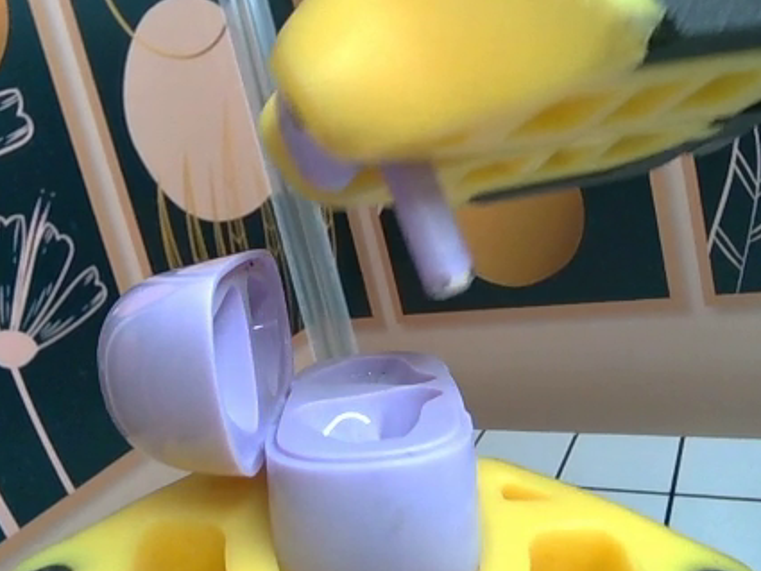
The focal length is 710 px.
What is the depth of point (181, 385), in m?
0.063
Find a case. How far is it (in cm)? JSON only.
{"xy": [369, 507], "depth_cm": 5.7}
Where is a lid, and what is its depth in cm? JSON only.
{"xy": [187, 364], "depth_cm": 6.3}
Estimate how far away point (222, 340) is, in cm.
6.7
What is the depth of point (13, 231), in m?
0.576
